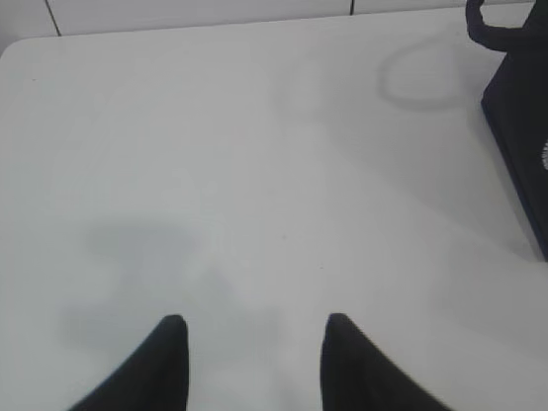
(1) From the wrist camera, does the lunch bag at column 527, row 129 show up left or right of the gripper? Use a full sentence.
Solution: To center on the lunch bag at column 527, row 129, the arm must translate right.
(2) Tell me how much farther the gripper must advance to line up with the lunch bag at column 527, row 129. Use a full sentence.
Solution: The forward offset of the lunch bag at column 527, row 129 from the gripper's fingertips along the gripper's axis is 34 centimetres.
